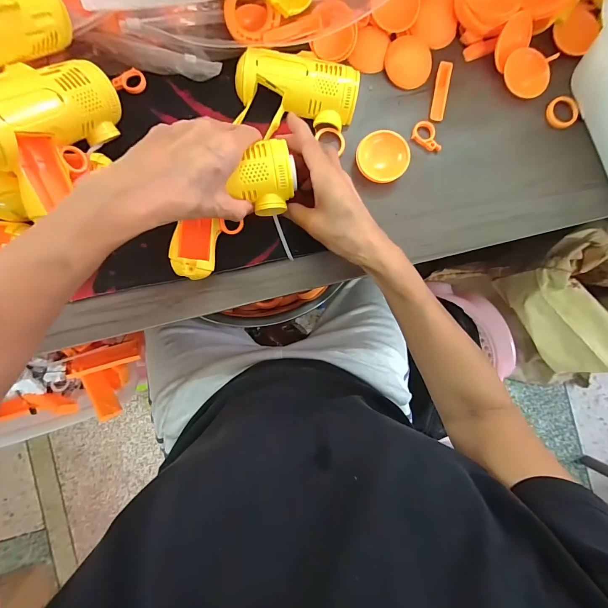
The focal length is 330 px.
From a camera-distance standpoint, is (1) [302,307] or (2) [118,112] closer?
(2) [118,112]

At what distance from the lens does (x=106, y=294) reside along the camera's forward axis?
350 mm

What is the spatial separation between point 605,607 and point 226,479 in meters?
0.203

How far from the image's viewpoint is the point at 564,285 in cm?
60.1

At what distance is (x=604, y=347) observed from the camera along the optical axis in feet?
2.142

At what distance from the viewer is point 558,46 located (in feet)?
1.246

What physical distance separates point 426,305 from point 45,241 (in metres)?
0.299

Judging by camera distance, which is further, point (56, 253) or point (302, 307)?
point (302, 307)

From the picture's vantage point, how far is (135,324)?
354 millimetres

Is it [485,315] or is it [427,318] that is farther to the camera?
[485,315]

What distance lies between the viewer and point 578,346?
0.672 metres

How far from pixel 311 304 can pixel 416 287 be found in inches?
10.19

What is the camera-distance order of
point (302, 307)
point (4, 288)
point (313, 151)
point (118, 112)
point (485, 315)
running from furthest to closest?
point (485, 315) → point (302, 307) → point (118, 112) → point (313, 151) → point (4, 288)

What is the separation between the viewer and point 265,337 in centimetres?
56.2

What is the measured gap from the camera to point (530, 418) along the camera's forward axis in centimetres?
106.6

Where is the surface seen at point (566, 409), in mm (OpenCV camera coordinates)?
(842, 339, 1065)

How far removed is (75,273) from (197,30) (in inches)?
12.14

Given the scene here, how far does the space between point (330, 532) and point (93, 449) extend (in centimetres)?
109.1

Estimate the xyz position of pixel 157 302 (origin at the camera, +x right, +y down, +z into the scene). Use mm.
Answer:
(-157, -2, 354)

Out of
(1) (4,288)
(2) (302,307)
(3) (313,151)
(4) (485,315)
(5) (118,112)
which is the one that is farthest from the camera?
(4) (485,315)

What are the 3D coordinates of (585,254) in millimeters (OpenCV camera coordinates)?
(611, -107, 721)

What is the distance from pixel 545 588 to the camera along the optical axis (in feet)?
0.546

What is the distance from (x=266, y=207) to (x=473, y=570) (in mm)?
306
